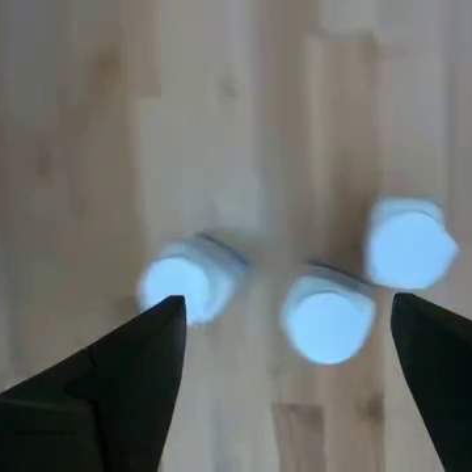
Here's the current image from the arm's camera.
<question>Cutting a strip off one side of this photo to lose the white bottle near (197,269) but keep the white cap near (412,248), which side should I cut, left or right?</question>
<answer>left</answer>
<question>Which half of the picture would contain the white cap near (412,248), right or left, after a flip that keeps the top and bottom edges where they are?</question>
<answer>left</answer>
